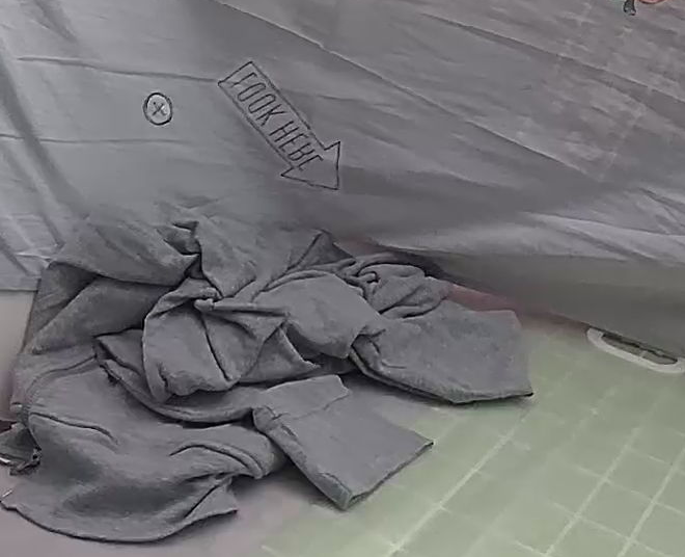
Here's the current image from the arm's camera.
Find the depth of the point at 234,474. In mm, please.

Roughly 462 mm from the viewpoint.

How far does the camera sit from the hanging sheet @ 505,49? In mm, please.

628 mm, roughly.

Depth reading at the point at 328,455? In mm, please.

It's 480 mm away.

